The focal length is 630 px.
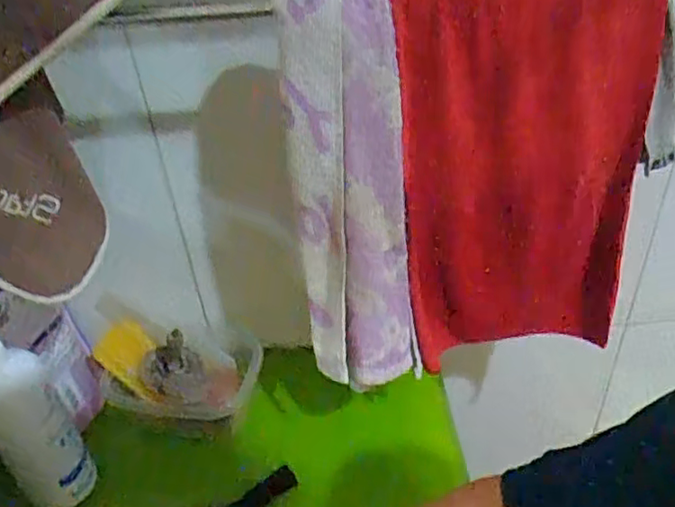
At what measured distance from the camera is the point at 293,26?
1.373ft

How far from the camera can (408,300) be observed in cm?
55.2

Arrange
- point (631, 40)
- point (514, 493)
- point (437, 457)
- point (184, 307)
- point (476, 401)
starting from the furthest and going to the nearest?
point (476, 401), point (184, 307), point (437, 457), point (631, 40), point (514, 493)

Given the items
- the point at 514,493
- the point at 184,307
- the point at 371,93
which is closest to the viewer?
the point at 514,493

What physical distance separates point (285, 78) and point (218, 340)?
364 millimetres

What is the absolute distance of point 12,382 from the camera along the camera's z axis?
530 mm

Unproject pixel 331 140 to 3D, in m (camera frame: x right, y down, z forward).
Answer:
(-0.004, -0.081, 0.452)

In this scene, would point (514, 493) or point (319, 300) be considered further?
point (319, 300)

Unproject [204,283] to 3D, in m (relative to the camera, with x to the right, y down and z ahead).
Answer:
(-0.143, 0.032, 0.683)

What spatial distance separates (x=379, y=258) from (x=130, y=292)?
317 mm

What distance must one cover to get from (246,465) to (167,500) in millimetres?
78

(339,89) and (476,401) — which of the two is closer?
(339,89)

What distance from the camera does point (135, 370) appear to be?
652mm

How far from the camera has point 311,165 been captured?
0.467m

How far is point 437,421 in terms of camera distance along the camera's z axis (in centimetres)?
64.9

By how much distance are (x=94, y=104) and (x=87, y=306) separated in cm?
22.9

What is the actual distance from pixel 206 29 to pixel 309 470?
40.6 centimetres

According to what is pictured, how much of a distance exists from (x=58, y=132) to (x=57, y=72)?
0.440ft

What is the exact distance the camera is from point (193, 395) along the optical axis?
62.6 centimetres

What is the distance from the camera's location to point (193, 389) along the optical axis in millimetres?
631

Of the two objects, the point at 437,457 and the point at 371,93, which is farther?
the point at 437,457

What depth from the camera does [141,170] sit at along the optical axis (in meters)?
0.609

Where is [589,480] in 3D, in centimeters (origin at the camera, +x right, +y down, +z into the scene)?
(13.7, 12.3, 33.4)
